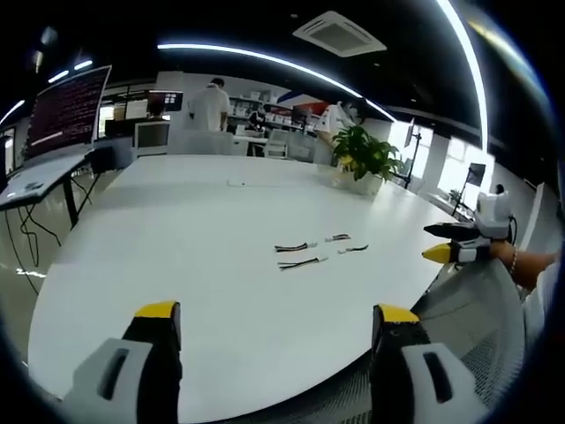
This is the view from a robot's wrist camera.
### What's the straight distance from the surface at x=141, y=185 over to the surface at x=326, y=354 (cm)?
66.7 cm

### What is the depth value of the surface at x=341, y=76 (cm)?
384.7 cm

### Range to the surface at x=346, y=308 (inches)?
9.4 in

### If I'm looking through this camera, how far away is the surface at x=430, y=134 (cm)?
344.1 cm

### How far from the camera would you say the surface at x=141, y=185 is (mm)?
490 mm

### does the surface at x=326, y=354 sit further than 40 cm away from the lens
no

